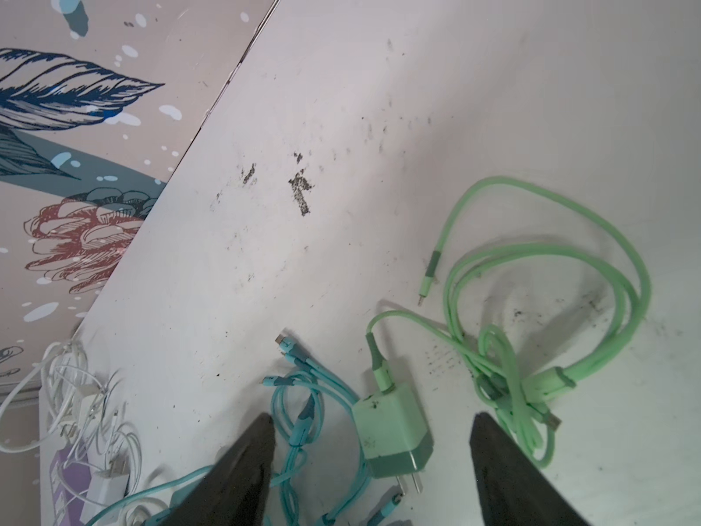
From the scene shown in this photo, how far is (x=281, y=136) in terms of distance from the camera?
1.090 ft

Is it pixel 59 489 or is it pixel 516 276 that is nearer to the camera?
pixel 516 276

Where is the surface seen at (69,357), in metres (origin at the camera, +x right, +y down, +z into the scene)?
(-0.550, 0.174, 0.633)

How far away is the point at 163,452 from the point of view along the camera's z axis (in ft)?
1.30

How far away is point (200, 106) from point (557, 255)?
1.645ft

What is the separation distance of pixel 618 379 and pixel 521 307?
0.186 feet

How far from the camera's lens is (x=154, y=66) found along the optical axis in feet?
1.33

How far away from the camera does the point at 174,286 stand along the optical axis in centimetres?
43.0

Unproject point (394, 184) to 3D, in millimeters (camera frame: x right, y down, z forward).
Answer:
(37, -61, 239)

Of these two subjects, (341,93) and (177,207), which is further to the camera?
(177,207)

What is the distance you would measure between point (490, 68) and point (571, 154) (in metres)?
0.08

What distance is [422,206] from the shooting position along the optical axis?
223mm

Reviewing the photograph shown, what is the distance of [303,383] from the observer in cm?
26.0

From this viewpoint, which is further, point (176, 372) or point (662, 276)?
point (176, 372)

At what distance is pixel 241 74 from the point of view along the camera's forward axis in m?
0.40

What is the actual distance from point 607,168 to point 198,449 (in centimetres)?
45.0

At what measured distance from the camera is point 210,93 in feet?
1.48
